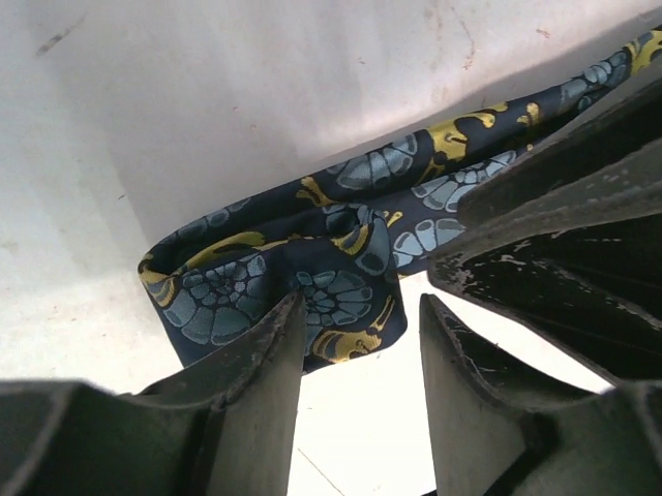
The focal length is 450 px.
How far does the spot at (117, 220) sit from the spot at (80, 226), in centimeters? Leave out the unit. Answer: 1.1
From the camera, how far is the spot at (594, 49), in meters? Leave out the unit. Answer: 0.183
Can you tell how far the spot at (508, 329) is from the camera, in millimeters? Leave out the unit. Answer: 232
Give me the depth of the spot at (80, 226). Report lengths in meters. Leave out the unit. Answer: 0.156
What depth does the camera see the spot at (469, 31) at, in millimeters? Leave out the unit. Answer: 167
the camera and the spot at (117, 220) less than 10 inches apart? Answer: yes
